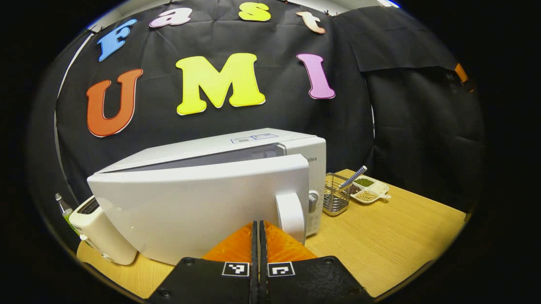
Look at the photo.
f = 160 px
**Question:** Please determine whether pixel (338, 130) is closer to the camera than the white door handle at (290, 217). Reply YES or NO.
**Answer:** NO

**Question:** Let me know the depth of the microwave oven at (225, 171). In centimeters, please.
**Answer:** 13.1 cm

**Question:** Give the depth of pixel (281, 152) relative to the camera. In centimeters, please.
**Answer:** 20.7 cm

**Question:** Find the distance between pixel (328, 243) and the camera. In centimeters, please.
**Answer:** 24.9 cm

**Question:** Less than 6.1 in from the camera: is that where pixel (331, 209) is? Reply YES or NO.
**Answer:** NO

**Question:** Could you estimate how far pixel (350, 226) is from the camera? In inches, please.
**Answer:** 11.2 in

